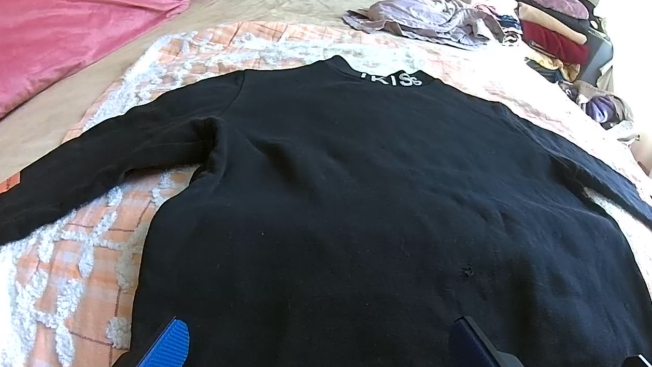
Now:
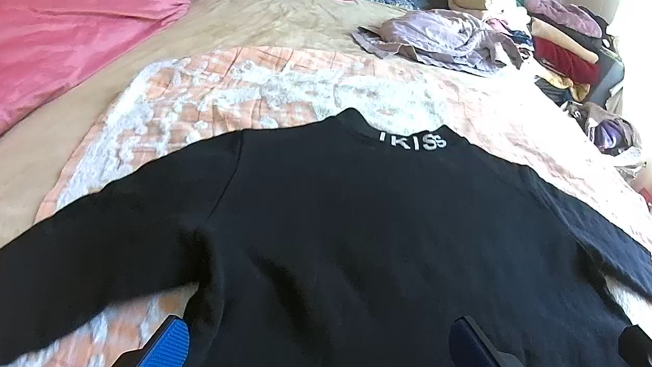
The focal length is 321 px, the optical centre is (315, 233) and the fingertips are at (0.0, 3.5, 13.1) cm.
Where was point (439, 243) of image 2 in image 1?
[413, 141]
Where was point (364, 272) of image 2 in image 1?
[345, 153]
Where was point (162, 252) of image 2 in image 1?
[176, 138]
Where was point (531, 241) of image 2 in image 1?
[503, 150]
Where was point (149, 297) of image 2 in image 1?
[161, 172]
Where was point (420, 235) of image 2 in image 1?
[395, 134]
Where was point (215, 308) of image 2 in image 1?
[219, 164]
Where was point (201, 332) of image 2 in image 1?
[206, 176]
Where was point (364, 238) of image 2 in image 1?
[346, 133]
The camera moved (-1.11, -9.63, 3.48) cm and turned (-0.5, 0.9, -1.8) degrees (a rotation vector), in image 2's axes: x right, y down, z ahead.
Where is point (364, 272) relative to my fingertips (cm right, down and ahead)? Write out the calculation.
In image 1: (345, 153)
Lens distortion: small
Corrected for the turn = (345, 153) rotated by (0.5, -0.9, 1.8) degrees = (343, 151)
Disparity in y = 151 − 272 = -121 px
Pixels from centre = 151 − 233 = -82 px
Depth = (focal length × move down − pixels from centre × move ahead) ÷ disparity = (321 × (-9.63) − (-82) × 3.48) ÷ (-121) = (-3091.23 − (-285.36)) ÷ (-121) = -2805.87 ÷ (-121) = 23.2 cm
Right of the camera = (x − centre x) × depth ÷ focal length = (364 − 315) × 23.2 ÷ 321 = 3.5 cm
Down from the camera = (y − centre y) × depth ÷ focal length = (272 − 233) × 23.2 ÷ 321 = 2.8 cm
From the fingertips = (right, down, depth) − fingertips = (3.5, 2.8, 23.2) − (0.0, 3.5, 13.1) = (3.5, -0.7, 10.1) cm
Between the fingers? no
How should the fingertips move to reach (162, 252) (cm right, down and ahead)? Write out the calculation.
In image 1: (176, 138)
Lens distortion: too large to triangulate
Depth ≈ 19.7 cm
Right of the camera ≈ -10.3 cm
Down from the camera ≈ 1.2 cm
From the fingertips = (right, down, depth) − fingertips = (-10.3, 1.2, 19.7) − (0.0, 3.5, 13.1) = (-10.3, -2.3, 6.6) cm
Between the fingers? no
